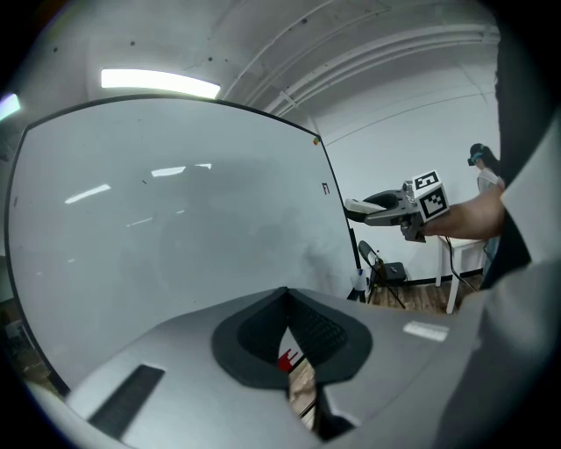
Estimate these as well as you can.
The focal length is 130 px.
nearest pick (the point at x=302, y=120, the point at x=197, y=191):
point at x=197, y=191
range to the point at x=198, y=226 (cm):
24.5
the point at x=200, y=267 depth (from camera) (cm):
23.3
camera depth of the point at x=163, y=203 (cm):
20.4
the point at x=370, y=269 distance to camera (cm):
155.9
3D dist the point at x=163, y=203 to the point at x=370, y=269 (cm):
207.9
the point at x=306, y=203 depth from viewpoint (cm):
48.9
